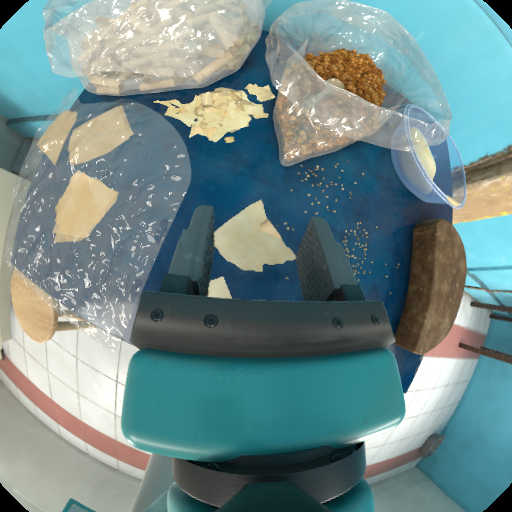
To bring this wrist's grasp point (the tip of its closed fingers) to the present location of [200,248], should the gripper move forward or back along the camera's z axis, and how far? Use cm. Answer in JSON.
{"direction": "back", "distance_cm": 4.0}

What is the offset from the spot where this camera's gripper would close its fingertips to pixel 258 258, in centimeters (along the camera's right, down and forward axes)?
(0.0, 1.6, 4.9)

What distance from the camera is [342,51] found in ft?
0.525

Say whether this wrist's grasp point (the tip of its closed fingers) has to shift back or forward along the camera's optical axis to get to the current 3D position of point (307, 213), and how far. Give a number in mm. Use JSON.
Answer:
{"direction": "forward", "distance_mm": 56}

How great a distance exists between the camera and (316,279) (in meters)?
0.107

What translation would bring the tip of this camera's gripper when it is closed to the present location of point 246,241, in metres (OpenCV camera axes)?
(-0.010, 0.001, 0.048)

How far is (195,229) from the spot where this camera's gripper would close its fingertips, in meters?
0.046

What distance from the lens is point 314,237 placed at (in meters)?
0.113

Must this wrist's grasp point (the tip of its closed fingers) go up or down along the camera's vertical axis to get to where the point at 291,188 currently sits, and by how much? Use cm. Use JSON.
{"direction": "up", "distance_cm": 5.0}

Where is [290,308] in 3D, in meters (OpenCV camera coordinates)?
(0.012, 0.018, 0.068)

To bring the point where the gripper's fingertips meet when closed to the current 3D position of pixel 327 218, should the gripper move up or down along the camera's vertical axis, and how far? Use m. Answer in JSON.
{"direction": "up", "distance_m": 0.022}

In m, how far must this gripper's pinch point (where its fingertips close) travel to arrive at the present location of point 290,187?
0.080

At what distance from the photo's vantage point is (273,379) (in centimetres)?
5.1

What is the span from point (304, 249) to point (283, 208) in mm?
67

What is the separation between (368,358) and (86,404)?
63.16 inches

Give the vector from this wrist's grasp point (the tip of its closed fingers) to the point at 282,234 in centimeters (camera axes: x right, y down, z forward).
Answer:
(2.1, -0.5, 5.2)

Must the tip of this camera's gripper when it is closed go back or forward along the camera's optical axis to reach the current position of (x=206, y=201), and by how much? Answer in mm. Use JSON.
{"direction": "forward", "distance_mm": 45}

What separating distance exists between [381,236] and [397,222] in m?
0.034

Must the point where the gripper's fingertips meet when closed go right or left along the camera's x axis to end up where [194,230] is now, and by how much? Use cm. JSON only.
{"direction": "left", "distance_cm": 3.2}

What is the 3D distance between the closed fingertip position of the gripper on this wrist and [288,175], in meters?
0.088
